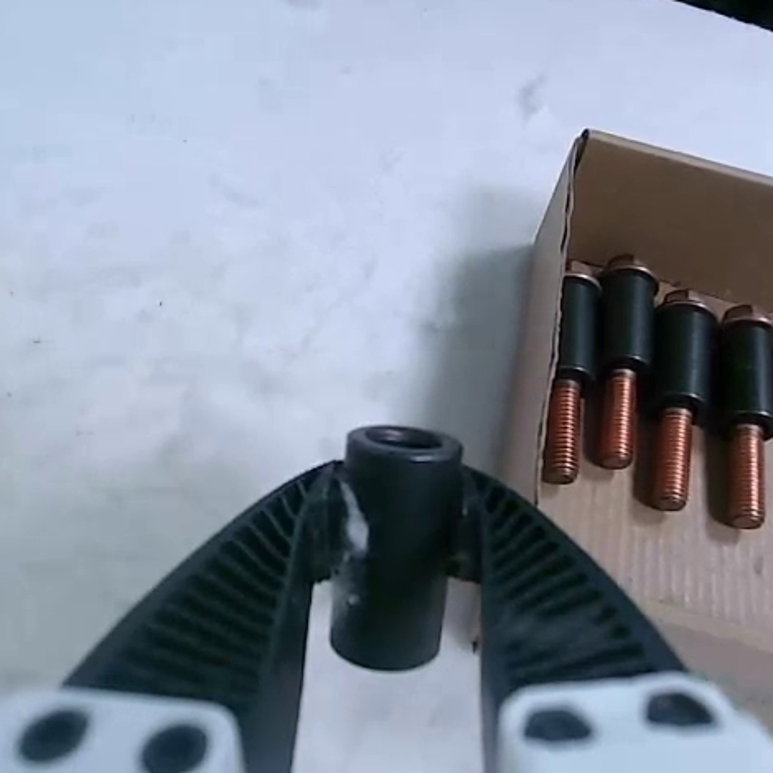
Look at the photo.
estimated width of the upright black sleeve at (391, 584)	1.8 cm
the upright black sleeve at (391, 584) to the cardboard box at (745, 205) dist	17.7 cm
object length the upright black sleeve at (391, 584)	4.1 cm
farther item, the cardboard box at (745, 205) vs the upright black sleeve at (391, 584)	the cardboard box
